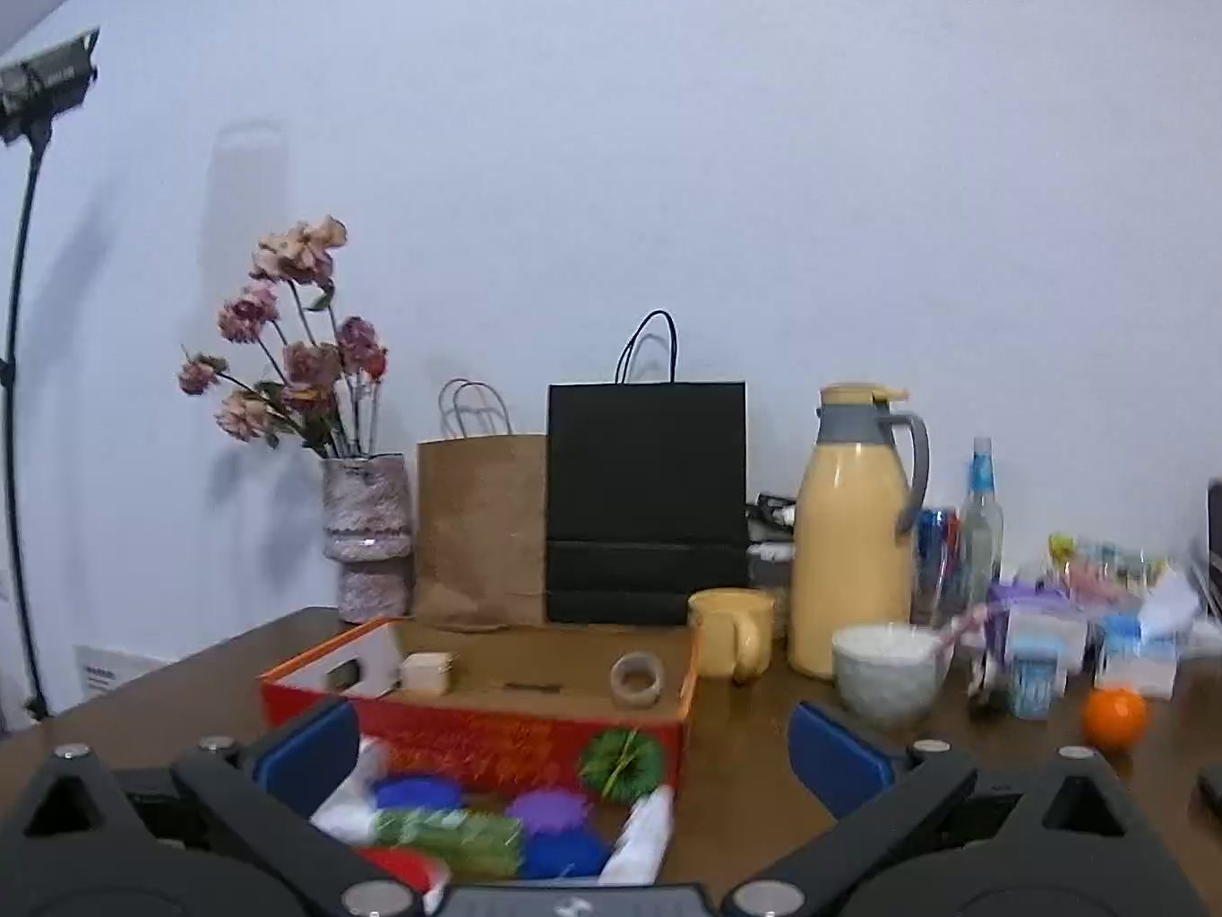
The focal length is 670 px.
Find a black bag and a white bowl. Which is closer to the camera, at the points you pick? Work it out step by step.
Black bag: pixel (646, 524), depth ≈ 81.7 cm
White bowl: pixel (890, 670), depth ≈ 51.3 cm
Comparison: 51.3 < 81.7
Answer: white bowl
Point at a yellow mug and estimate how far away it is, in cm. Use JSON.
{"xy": [731, 621], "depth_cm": 67.2}
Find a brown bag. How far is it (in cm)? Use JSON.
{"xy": [482, 488], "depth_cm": 91.0}
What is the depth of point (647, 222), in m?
0.866
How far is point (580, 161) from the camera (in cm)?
87.1
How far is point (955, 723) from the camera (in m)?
0.523
